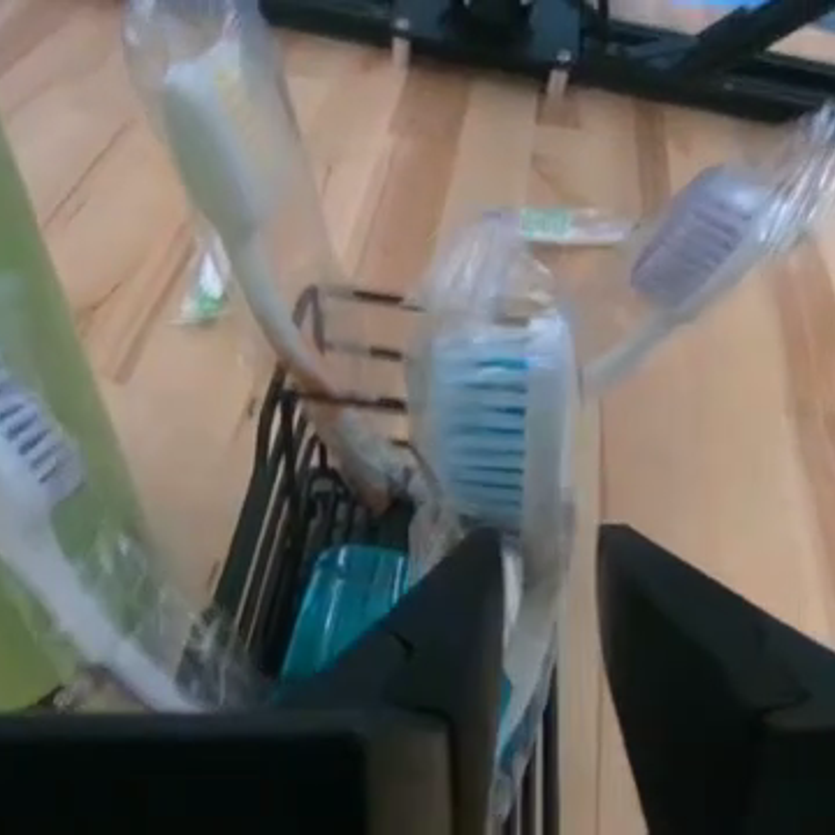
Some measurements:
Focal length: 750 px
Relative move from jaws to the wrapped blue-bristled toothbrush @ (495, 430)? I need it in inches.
left: 0.4 inches, up: 0.6 inches and forward: 0.4 inches
